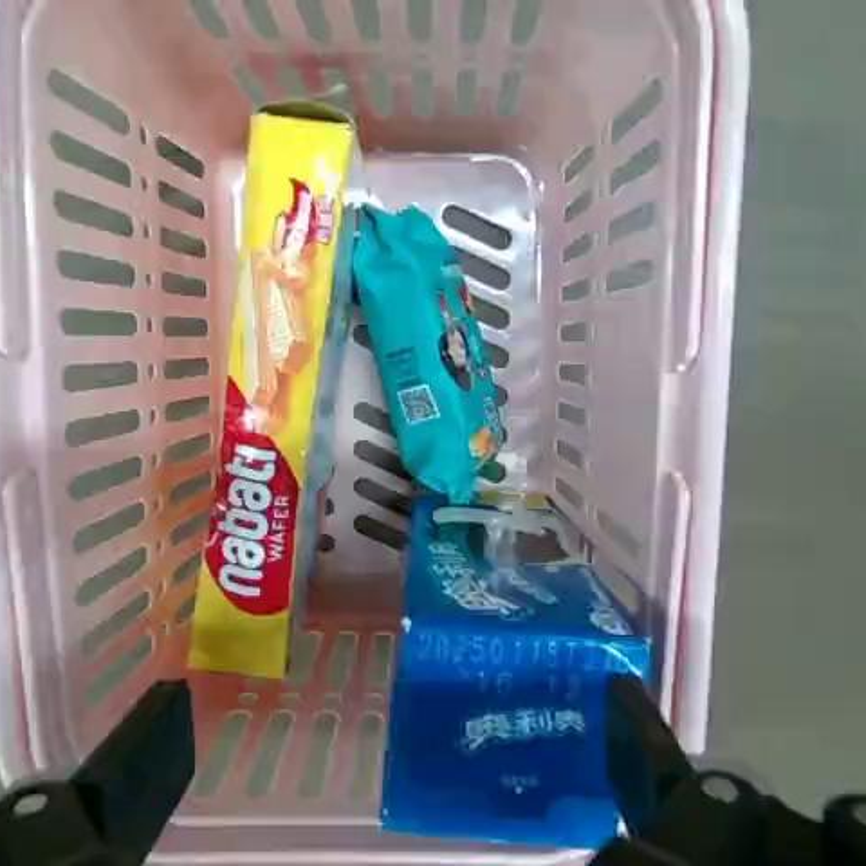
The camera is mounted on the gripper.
**how far till the fingertips are even with the slim teal packet located at (x=426, y=352)
I need it in millimetres. No need to be exact. Number only.**
135

**From what the wrist cam shows, up or down to be dead-on the slim teal packet located at (x=426, y=352)?**
up

**Which direction along each gripper axis, and how far, to get the fingertips on the blue packet located at (x=513, y=693)? I need it in millimetres. No need to be exact. Number only. Use signs: + is right and down and forward.**
25, 7, 7

**What's the move from fingertips to the yellow wafer box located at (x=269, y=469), per gripper axis? I need it in millimetres. No need to be exact. Number only. Count right and down and forward as positive.**
-51, -33, 86

